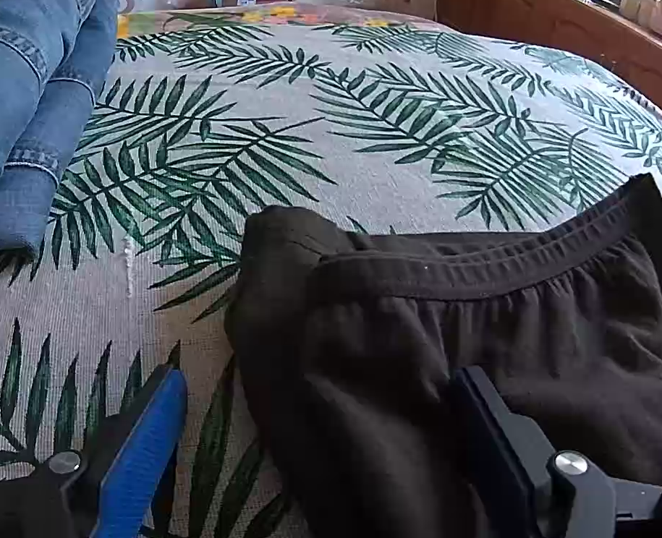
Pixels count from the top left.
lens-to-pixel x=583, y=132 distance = 28.5 cm.
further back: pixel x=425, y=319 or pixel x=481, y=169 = Pixel x=481, y=169.
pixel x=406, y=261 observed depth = 13.6 cm.
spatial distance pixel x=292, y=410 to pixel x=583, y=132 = 29.6 cm.
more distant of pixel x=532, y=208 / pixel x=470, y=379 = Pixel x=532, y=208.
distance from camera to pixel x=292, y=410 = 11.7 cm.
